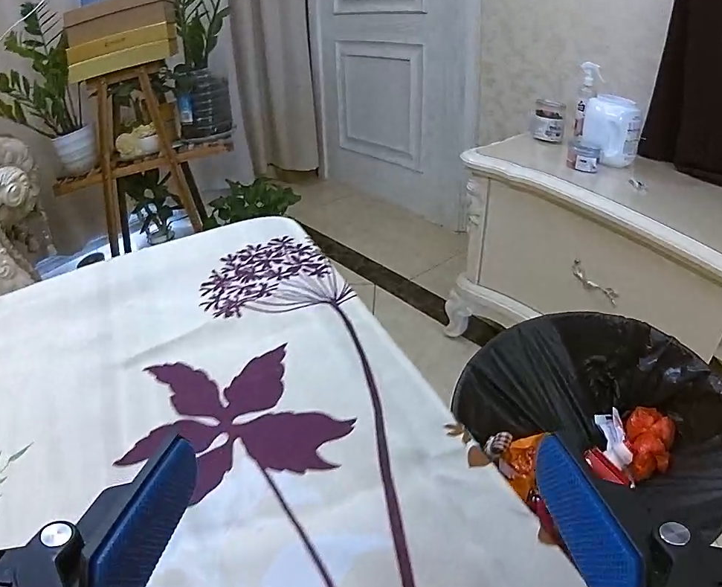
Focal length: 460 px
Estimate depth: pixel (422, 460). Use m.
~0.220m
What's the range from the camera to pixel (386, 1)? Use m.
~1.555m
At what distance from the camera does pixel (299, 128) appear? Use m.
~2.132m
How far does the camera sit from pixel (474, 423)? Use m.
~0.364m
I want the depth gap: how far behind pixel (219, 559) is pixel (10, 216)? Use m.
~0.710m
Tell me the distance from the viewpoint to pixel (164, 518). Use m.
~0.088m
